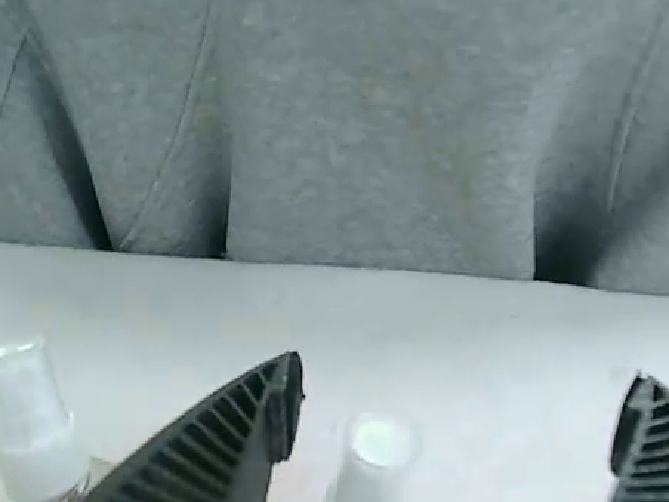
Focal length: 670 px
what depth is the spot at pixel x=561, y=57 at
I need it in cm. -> Roughly 36.7 cm from the viewpoint.
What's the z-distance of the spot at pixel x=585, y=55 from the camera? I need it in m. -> Depth: 0.367 m.
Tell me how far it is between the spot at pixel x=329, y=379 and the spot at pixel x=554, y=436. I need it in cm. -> Approximately 13.7 cm.
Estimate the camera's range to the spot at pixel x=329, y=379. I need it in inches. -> Its depth is about 16.3 in.
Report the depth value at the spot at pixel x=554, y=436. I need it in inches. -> Maybe 15.0 in.
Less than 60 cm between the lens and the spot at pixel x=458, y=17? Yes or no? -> yes
